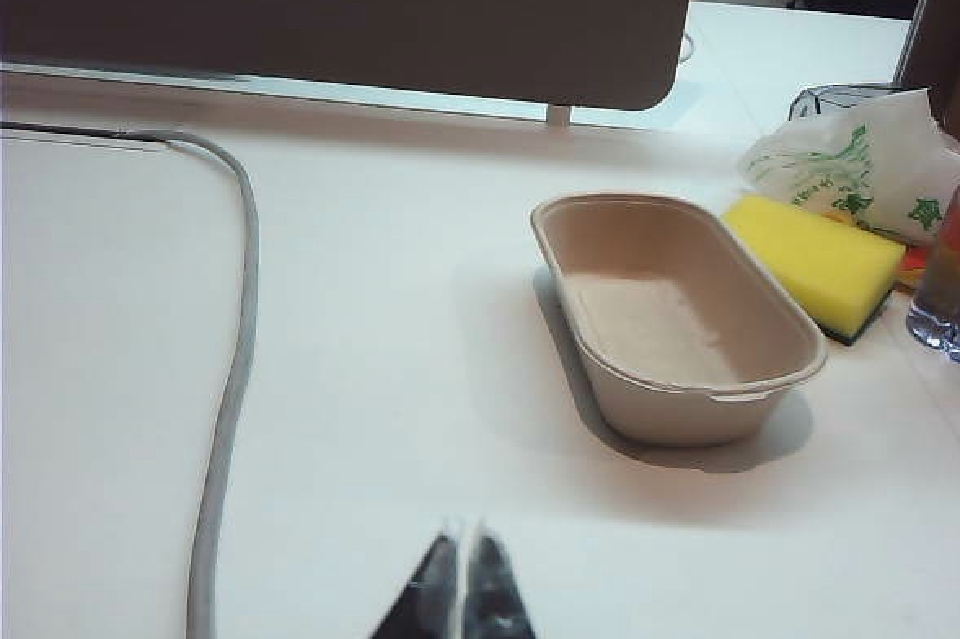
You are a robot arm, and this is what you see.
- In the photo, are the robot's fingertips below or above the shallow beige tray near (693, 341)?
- Below.
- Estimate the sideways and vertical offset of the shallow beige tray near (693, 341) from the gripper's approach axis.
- 9.2 centimetres right, then 16.7 centimetres down.
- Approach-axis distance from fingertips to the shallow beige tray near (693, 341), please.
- Around 26.2 centimetres.
